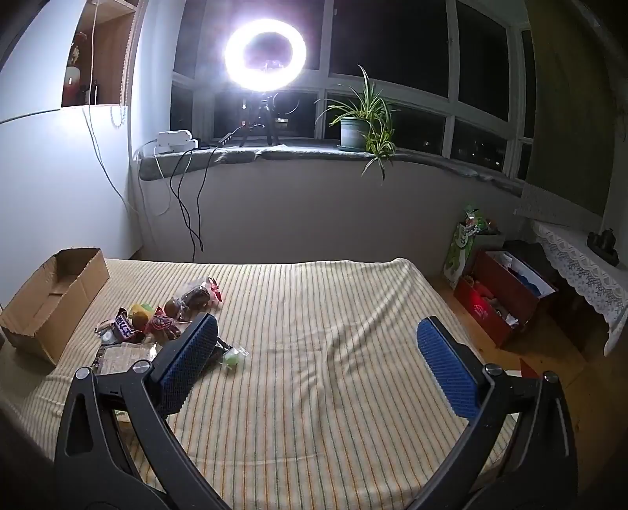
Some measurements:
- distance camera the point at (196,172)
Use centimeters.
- It's about 65 cm away.
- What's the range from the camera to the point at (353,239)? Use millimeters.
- Approximately 792 mm.
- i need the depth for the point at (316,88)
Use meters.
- I'd estimate 1.19 m.
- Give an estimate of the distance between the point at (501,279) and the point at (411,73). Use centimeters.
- It comes to 135 cm.
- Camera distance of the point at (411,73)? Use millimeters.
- Roughly 1170 mm.
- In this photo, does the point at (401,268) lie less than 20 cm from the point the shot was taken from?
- No.
